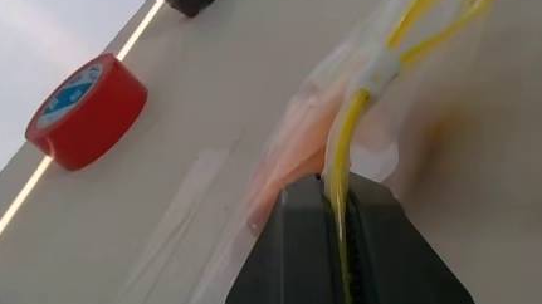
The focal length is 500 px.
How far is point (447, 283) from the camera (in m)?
0.065
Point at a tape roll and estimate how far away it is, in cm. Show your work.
Pixel: (82, 119)
Endpoints: (47, 154), (130, 71)
Apparent size = sqrt((130 - 47)^2 + (154 - 71)^2) = 117 px
Physical size: about 10.2 cm
Distance from the camera = focal length * physical size / apparent size = 500 * 10.2 / 117 = 43.6 cm
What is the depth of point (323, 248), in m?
0.070
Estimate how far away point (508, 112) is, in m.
0.204
